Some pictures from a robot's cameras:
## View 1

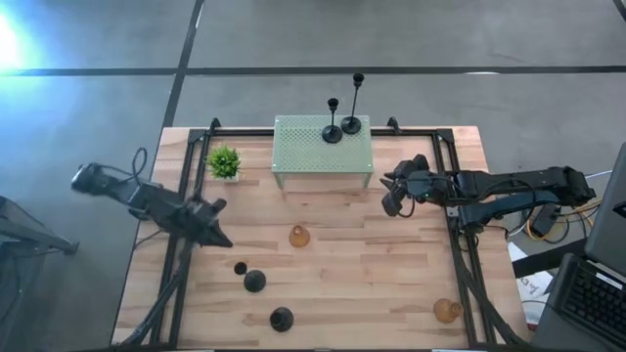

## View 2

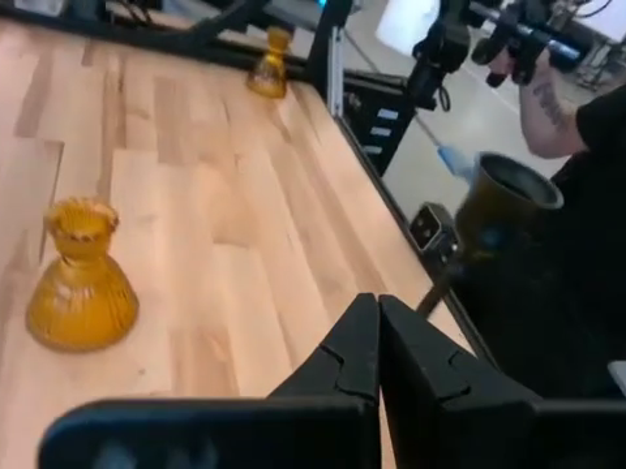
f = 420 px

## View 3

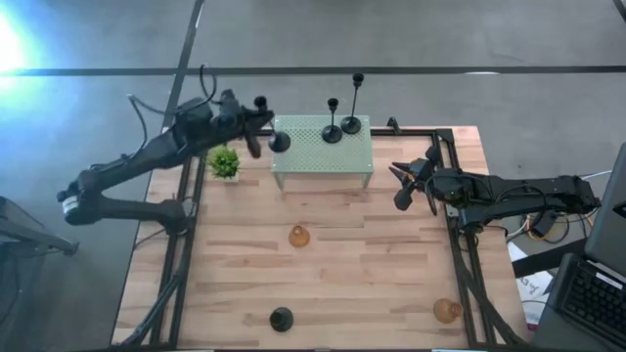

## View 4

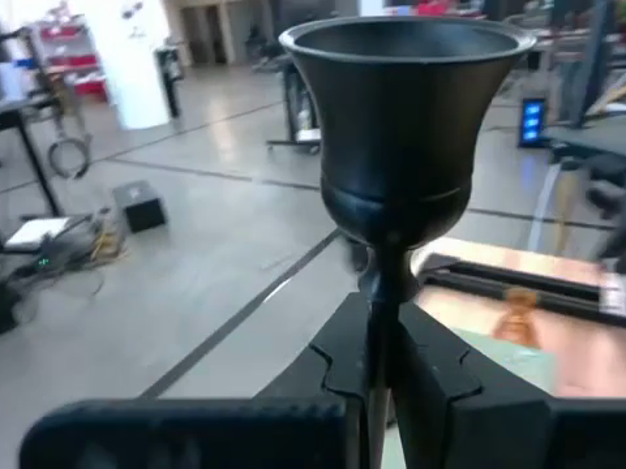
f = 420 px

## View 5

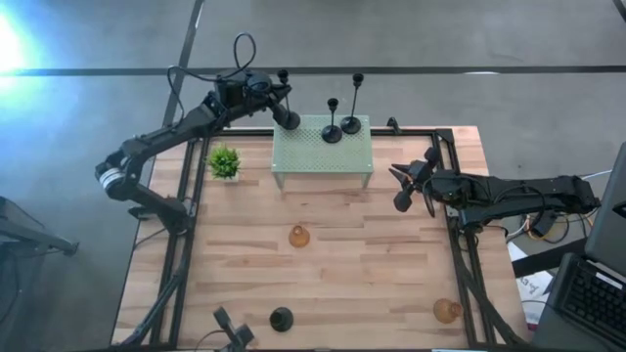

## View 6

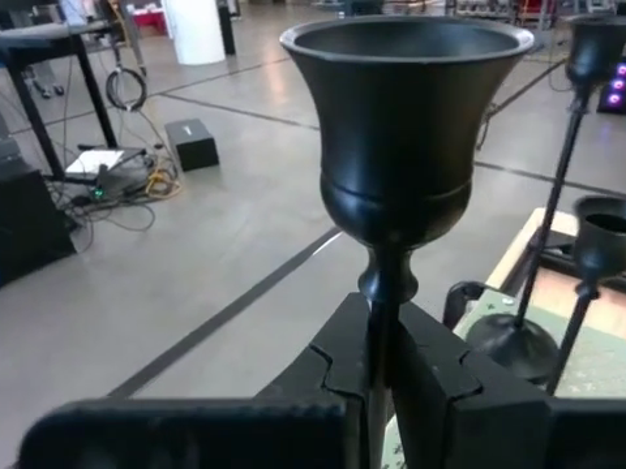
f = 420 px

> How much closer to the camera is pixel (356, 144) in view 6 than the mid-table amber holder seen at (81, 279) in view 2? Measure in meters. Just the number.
0.191
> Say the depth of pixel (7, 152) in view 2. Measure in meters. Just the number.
0.348
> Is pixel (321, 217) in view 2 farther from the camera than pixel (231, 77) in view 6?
no
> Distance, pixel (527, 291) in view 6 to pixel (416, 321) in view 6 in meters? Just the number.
0.237
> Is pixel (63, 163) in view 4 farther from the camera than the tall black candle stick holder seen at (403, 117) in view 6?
yes
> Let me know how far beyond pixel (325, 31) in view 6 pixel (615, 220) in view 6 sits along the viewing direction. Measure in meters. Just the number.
0.093
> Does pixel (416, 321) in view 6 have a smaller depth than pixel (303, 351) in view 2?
yes
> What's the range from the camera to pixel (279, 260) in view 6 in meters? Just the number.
2.082
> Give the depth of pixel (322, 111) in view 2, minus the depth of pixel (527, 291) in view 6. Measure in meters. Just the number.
0.269
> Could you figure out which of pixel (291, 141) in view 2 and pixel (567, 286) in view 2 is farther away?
pixel (567, 286) in view 2
